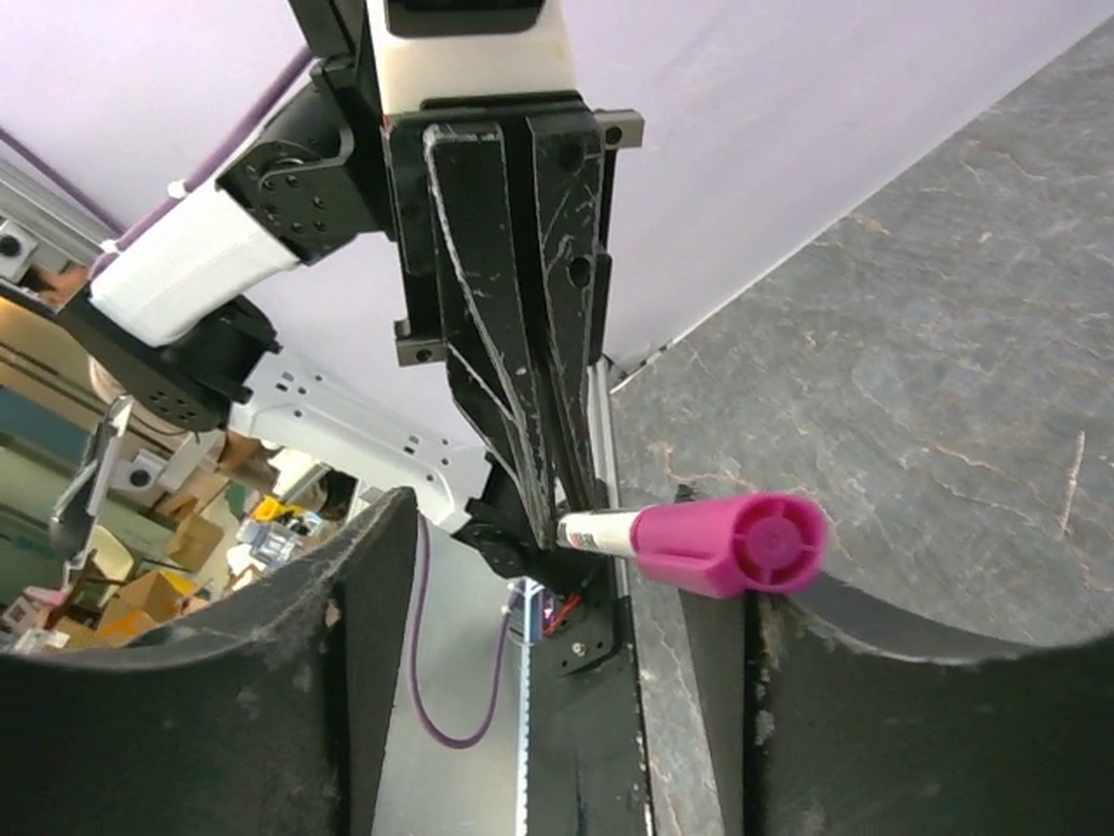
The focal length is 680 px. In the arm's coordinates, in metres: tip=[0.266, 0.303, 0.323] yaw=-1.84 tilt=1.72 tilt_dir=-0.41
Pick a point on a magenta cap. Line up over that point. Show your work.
Magenta cap: pixel (723, 540)
Spot straight below the gripper: (591, 538)
Error right in the image ≈ 0.043 m
Error up in the image ≈ -0.043 m
Image right, in the arm's axes = (cos(yaw), sin(yaw)) = (cos(-1.84), sin(-1.84)) = (-0.266, -0.964)
Image up, in the arm's axes = (-sin(yaw), cos(yaw)) = (0.964, -0.266)
Move = error right × image right + error up × image up = 0.043 × (-0.266, -0.964) + (-0.043) × (0.964, -0.266) = (-0.053, -0.030) m
Target = tip + move = (0.266, 0.303) + (-0.053, -0.030) = (0.213, 0.273) m
Length of the move = √((-0.053)² + (-0.030)²) = 0.061 m
Already lined up (within 0.02 m)? 0.061 ≥ 0.02, so no
